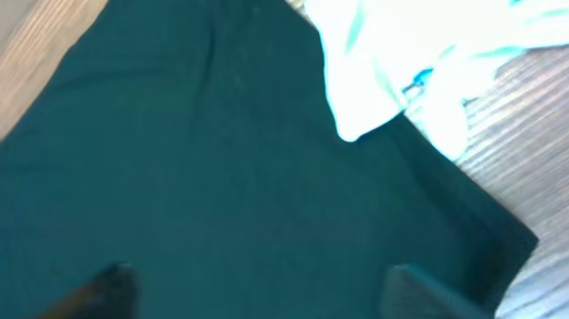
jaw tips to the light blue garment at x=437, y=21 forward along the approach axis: 0.215 m
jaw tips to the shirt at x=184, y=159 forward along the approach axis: 0.268 m
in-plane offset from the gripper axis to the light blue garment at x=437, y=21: right by 0.128 m, up by 0.041 m
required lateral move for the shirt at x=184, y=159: left
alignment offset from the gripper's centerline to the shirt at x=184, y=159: left by 0.079 m, down by 0.099 m
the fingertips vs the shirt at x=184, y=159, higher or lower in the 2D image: lower
